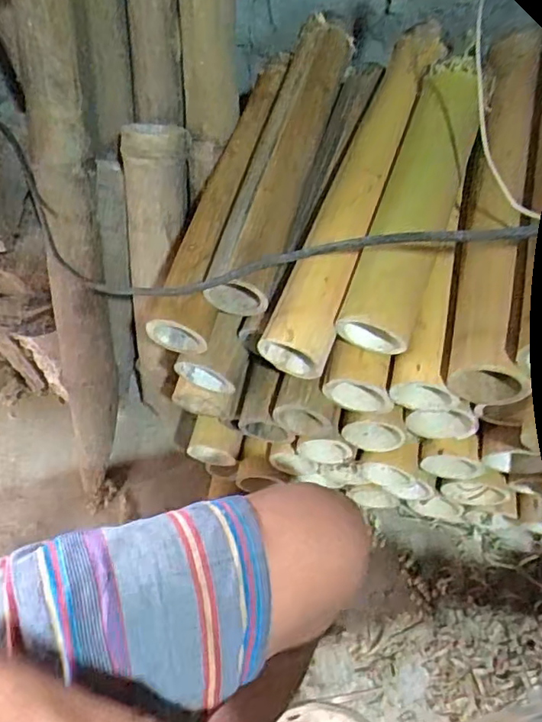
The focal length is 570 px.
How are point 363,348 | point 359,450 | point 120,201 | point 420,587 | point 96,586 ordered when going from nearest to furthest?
point 96,586
point 363,348
point 359,450
point 120,201
point 420,587

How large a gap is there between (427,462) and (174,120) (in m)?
0.532

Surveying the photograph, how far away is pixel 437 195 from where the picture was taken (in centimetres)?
58.7

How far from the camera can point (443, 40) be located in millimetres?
690

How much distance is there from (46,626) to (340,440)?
0.366 m

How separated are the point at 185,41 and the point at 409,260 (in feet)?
1.365

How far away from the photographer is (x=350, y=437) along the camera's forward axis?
66.0cm

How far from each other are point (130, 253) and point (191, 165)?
154mm

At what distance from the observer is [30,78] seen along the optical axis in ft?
2.238

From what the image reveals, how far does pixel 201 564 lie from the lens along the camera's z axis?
16.24 inches

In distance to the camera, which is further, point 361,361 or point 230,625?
point 361,361

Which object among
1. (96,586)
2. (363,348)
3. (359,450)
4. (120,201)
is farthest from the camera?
(120,201)

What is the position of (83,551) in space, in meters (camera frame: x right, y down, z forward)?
(-0.138, 0.140, 0.422)

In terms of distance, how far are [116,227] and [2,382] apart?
14.18 inches

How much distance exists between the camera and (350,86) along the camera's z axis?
0.731m

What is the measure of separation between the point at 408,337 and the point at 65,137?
0.486 metres

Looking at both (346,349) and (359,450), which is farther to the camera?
(359,450)

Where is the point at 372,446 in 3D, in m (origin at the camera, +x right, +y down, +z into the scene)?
(0.118, 0.099, 0.666)

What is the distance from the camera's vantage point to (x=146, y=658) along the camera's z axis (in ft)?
1.279

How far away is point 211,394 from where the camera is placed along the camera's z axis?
69.2cm

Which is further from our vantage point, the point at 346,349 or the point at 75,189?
the point at 75,189

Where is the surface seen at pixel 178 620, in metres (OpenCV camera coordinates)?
(-0.065, 0.180, 0.399)

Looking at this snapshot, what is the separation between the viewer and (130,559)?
41.3 centimetres
